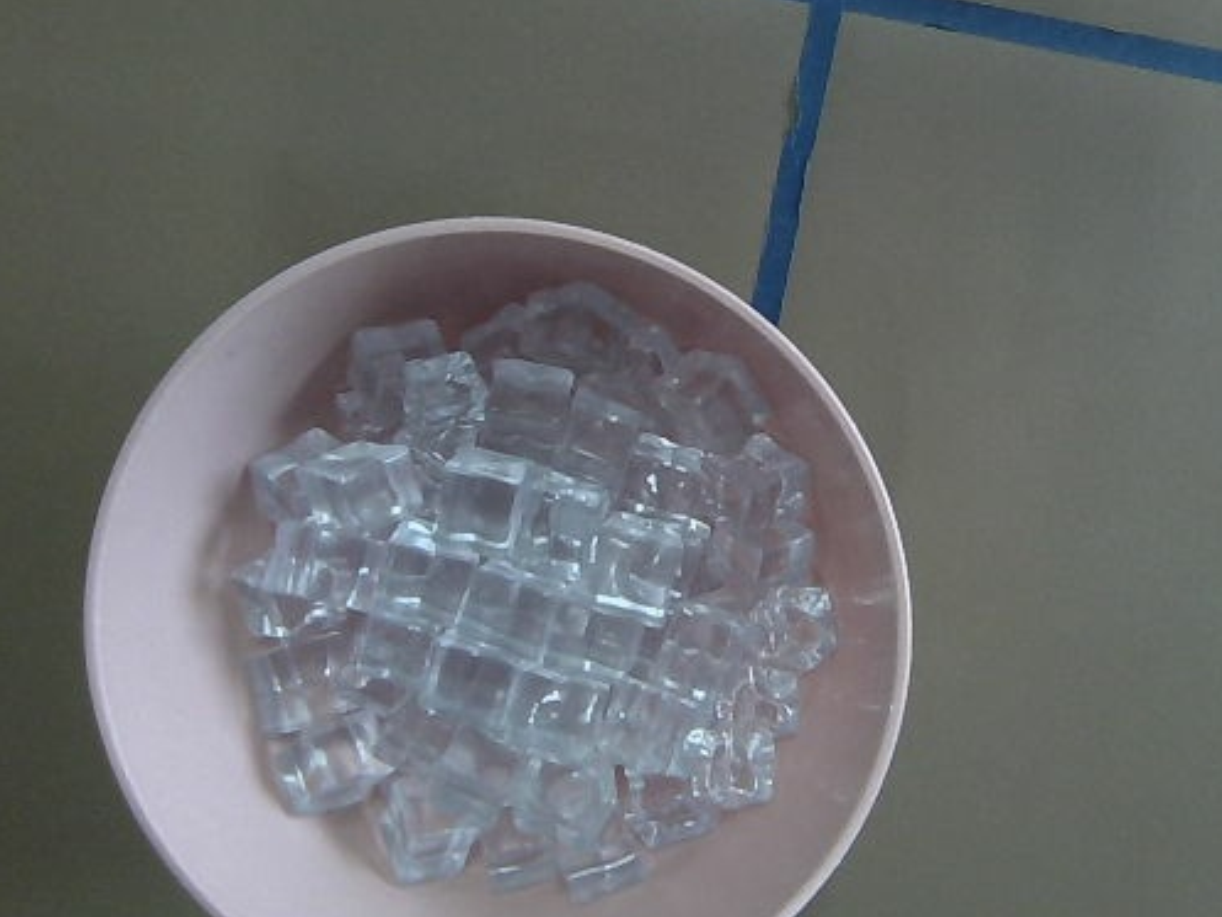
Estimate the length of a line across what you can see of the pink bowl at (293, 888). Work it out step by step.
Actual span ≈ 20.1 cm
Opposite edges: (87, 609), (908, 609)
Apparent span = 908 − 87 = 821 px
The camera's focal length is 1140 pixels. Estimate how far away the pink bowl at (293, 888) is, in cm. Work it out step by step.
Depth = focal length × actual span / apparent span = 1140 × 20.1 / 821 = 27.9 cm
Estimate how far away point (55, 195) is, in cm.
36.8
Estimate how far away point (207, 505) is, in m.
0.312
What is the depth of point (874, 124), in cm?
36.4
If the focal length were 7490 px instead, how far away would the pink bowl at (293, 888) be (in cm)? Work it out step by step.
Depth = focal length × actual span / apparent span = 7490 × 20.1 / 821 = 183.4 cm
